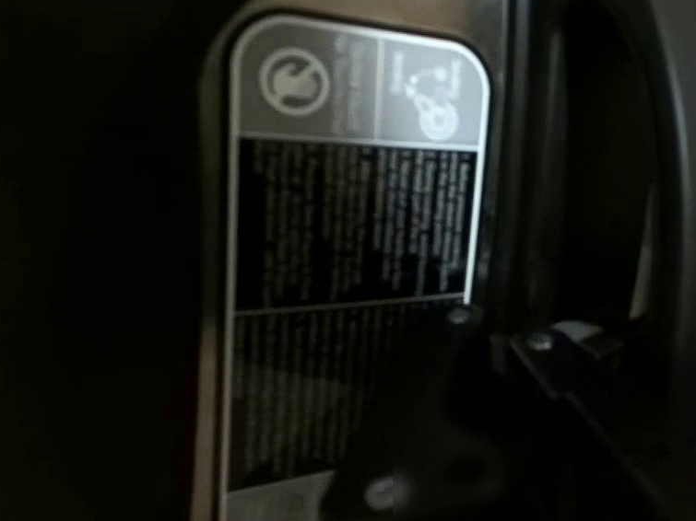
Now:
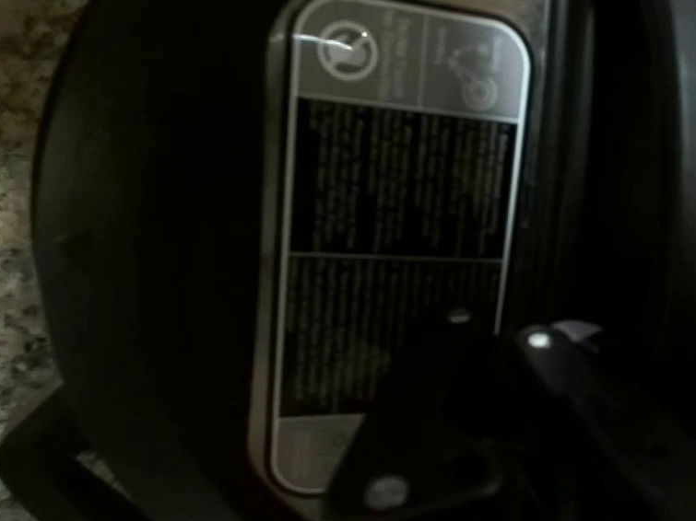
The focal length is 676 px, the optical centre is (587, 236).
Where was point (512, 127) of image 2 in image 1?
[472, 155]
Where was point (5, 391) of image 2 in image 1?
out of view
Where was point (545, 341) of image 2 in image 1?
moved
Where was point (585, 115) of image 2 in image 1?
[551, 138]
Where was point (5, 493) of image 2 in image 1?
out of view
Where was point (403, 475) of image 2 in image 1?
on the gripper
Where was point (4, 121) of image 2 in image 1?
out of view
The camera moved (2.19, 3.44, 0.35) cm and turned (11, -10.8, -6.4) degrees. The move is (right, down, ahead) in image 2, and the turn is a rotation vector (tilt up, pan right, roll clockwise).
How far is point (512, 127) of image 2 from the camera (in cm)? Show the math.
In image 1: (472, 155)
Lens distortion: small
With the camera's turn undone = (472, 155) rotated by (-11, 10.8, 6.4) degrees = (603, 281)
Disparity in y = 281 - 127 = 154 px
Pixels from centre = 281 - 236 = 45 px
Depth = (focal length * move down - pixels from centre * move ahead) / disparity = (676 * 3.44 - 45 * 0.35) / 154 = (2325.44 - 15.75) / 154 = 2309.69 / 154 = 15.0 cm
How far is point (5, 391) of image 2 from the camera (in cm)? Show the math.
In image 1: out of view, so can't triangulate
Depth ~ 32.7 cm
